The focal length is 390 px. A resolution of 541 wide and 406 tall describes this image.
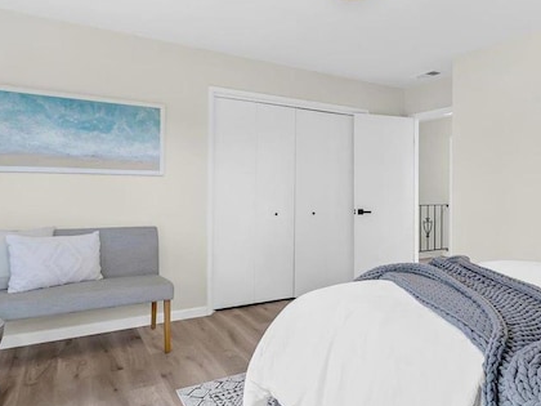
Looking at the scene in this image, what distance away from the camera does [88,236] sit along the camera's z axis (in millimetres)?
2828

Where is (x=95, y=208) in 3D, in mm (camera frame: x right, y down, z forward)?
(-1333, 39, 3088)

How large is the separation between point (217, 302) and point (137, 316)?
71cm

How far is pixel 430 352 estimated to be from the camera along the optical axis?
107cm

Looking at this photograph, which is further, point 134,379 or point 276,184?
point 276,184

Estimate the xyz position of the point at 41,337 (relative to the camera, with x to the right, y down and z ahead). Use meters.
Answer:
(-1.64, 0.97, 2.92)

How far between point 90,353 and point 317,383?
201 cm

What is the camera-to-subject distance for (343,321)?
4.50 feet

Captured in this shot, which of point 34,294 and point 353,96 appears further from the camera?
point 353,96

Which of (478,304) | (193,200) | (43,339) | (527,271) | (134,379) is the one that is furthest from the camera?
(193,200)

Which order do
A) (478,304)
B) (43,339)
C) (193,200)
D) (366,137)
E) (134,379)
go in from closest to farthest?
1. (478,304)
2. (134,379)
3. (43,339)
4. (193,200)
5. (366,137)

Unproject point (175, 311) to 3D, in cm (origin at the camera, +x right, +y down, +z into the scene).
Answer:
(-80, 93, 340)

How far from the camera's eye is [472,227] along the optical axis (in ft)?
10.7

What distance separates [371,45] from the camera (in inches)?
127

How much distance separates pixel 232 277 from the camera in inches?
146

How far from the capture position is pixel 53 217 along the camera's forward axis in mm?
2954

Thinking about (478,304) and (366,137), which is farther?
(366,137)

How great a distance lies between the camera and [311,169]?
160 inches

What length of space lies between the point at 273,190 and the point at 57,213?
6.06 ft

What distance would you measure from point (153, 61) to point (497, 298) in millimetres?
3046

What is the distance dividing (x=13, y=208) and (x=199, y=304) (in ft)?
5.22

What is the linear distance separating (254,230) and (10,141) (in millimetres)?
2026

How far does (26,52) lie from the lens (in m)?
2.88
